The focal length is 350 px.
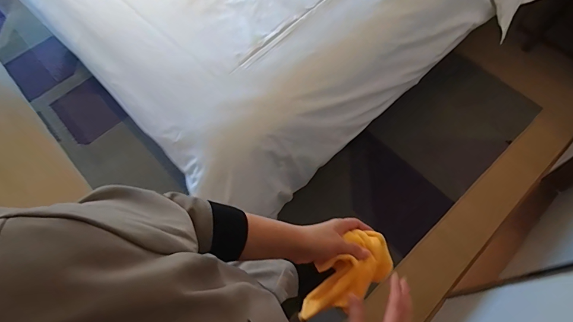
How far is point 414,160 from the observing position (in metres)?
1.577

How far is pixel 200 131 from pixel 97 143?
1.034 metres

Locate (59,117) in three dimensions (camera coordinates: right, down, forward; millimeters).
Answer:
(-1155, -222, 1883)

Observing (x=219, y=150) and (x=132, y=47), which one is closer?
(x=219, y=150)

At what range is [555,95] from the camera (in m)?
1.471

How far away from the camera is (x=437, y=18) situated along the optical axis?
3.527 ft

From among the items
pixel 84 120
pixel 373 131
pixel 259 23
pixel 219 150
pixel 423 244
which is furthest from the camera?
pixel 84 120

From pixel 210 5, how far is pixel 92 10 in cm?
40.2

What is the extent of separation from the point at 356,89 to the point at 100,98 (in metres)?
1.460

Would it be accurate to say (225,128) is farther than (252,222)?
Yes

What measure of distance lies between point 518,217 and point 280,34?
46.11 inches

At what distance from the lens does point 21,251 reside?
0.581ft

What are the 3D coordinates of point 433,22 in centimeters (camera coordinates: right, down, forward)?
(46.7, -44.0, 107.2)

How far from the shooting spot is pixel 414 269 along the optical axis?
1320 mm

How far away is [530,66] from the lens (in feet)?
4.656

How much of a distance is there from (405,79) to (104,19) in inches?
39.55

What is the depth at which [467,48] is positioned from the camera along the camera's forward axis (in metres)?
1.338

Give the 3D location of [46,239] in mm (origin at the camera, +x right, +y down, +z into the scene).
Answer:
(-125, 41, 192)

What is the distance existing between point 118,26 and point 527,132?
166.8cm

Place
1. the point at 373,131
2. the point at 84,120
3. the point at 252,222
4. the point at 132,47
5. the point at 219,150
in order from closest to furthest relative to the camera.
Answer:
the point at 252,222, the point at 219,150, the point at 132,47, the point at 373,131, the point at 84,120

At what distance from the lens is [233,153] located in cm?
91.5

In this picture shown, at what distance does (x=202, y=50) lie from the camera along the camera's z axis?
3.392 feet
